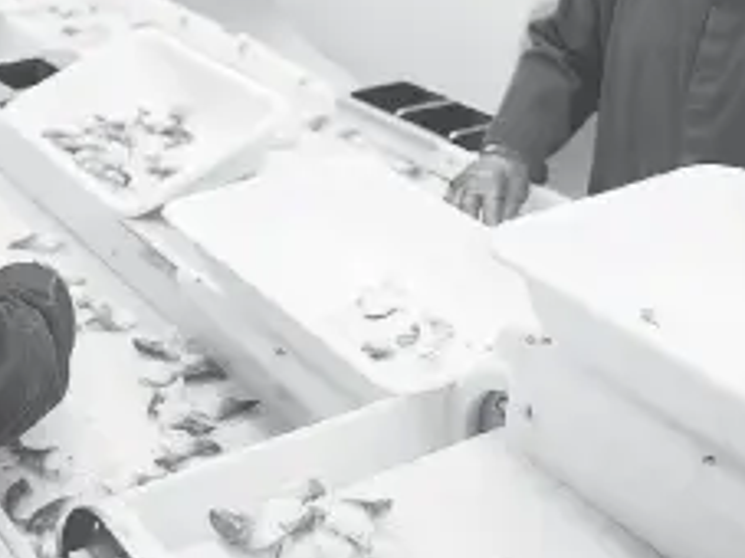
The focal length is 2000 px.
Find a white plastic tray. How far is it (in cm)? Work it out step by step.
Pixel: (352, 254)
Edges: (178, 201), (526, 320)
Apparent size = √((526 - 178)² + (320 - 201)²) = 368 px
Actual size ≈ 36.8 cm
Distance from the camera = focal length × actual size / apparent size = 2000 × 36.8 / 368 = 200.0 cm
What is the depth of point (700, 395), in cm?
143.3
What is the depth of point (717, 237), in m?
1.64
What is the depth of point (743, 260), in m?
1.64
